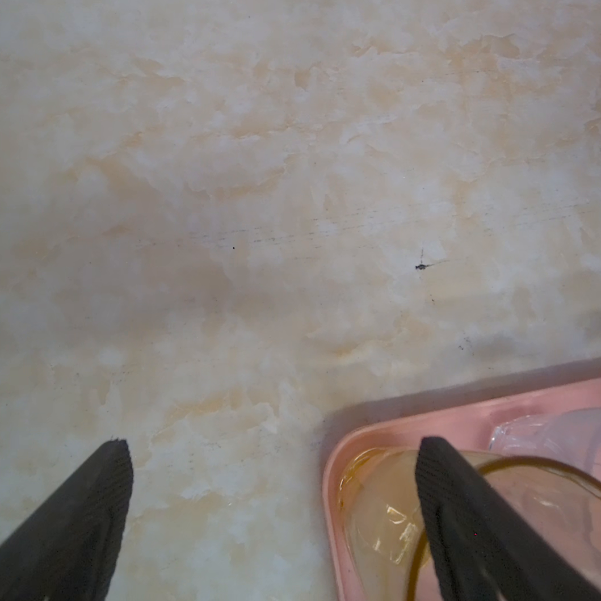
- The pink tray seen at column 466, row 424: left or right of the hand?
- right
